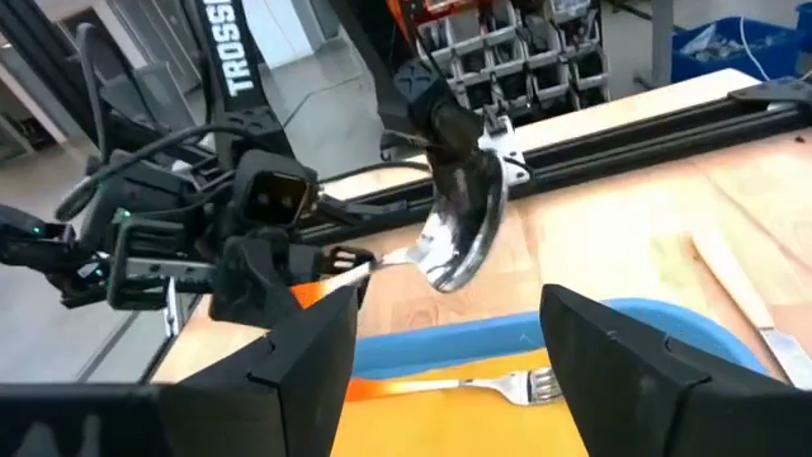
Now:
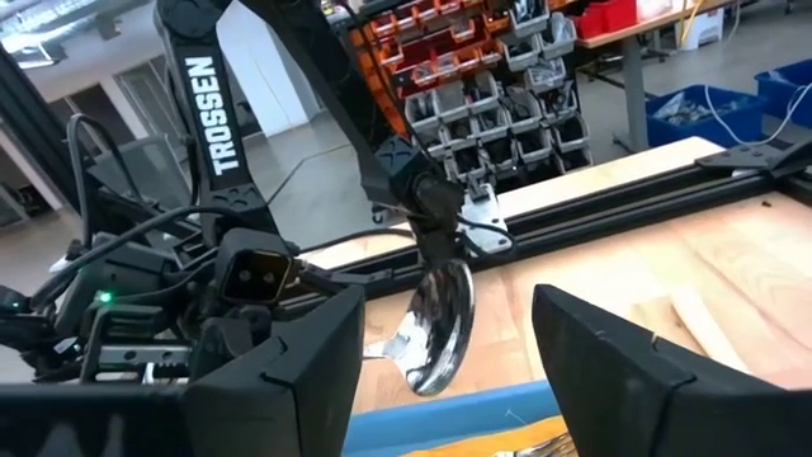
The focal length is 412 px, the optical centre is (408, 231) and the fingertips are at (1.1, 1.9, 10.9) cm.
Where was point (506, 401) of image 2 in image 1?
[520, 327]
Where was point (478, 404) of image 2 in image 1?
[492, 329]
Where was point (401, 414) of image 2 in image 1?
[416, 337]
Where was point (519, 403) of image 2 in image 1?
[533, 328]
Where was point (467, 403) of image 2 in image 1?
[481, 327]
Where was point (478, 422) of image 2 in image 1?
[493, 344]
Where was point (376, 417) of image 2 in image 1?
[391, 339]
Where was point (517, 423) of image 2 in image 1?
[531, 346]
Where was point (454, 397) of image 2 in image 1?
[469, 322]
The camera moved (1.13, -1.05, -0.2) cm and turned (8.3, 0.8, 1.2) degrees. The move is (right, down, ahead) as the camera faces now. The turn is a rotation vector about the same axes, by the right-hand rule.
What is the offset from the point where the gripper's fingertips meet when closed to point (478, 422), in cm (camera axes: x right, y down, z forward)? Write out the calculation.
Match in image 1: (493, 344)
Lens distortion: small
Corrected for the turn = (493, 344) rotated by (-8.3, -0.8, -1.2) degrees = (494, 409)
Parallax in x = 494 − 478 = 16 px
Pixels from centre = 494 − 408 = 86 px
Depth = (focal length × move right − pixels from centre × move ahead) / parallax = (412 × 1.13 − 86 × (-0.2)) / 16 = (465.56 − (-17.2)) / 16 = 482.76 / 16 = 30.2 cm
Right of the camera = (x − centre x) × depth / focal length = (478 − 408) × 30.2 / 412 = 5.1 cm
Down from the camera = (y − centre y) × depth / focal length = (422 − 231) × 30.2 / 412 = 14.0 cm
Offset = (right, down, depth) − fingertips = (5.1, 14.0, 30.2) − (1.1, 1.9, 10.9) = (4.0, 12.1, 19.3) cm
Would the fingertips close on that exact spot? no
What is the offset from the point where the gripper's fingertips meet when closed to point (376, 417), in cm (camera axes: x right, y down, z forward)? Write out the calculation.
Match in image 1: (391, 339)
Lens distortion: small, but the parallax is too slight for a reliable depth
Depth by eye ≈ 32.4 cm
Right of the camera = (x − centre x) × depth / focal length = (376 − 408) × 32.4 / 412 = -2.5 cm
Down from the camera = (y − centre y) × depth / focal length = (417 − 231) × 32.4 / 412 = 14.6 cm
Offset = (right, down, depth) − fingertips = (-2.5, 14.6, 32.4) − (1.1, 1.9, 10.9) = (-3.6, 12.7, 21.5) cm
Would the fingertips close on that exact spot? no
